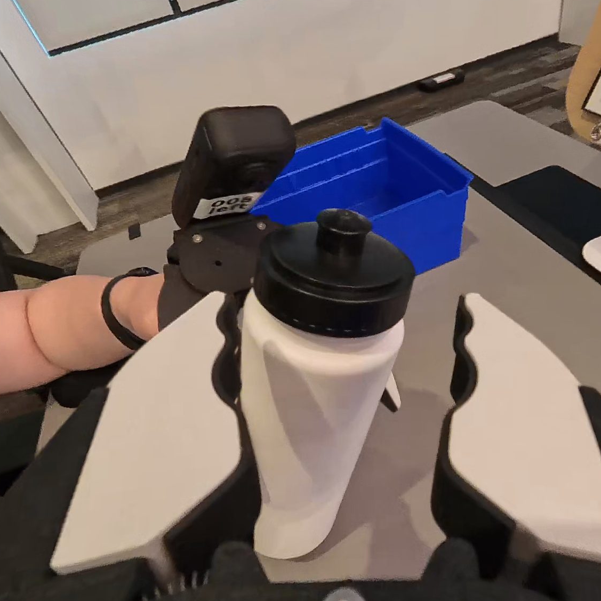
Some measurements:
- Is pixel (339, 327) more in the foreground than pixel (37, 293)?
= Yes
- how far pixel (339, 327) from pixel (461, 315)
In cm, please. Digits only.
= 4.9
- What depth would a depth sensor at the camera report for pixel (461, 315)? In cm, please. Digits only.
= 11.7
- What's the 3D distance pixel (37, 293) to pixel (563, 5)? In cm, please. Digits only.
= 374.8
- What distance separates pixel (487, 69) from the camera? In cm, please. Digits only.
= 291.8
